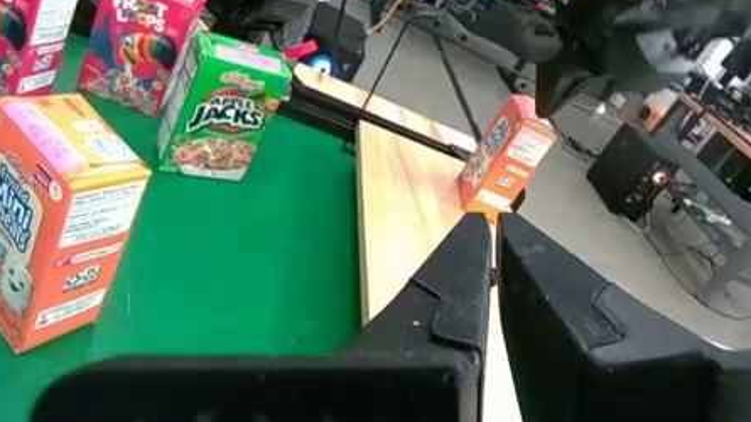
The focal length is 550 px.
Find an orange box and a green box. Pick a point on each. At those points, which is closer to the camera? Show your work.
Orange box: at (61, 176), depth ≈ 25.1 cm
Green box: at (230, 83), depth ≈ 44.6 cm
Compare the depths: 25.1 < 44.6
Closer to the camera: orange box
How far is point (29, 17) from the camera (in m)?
0.41
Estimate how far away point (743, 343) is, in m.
2.71
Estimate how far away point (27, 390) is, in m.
0.28
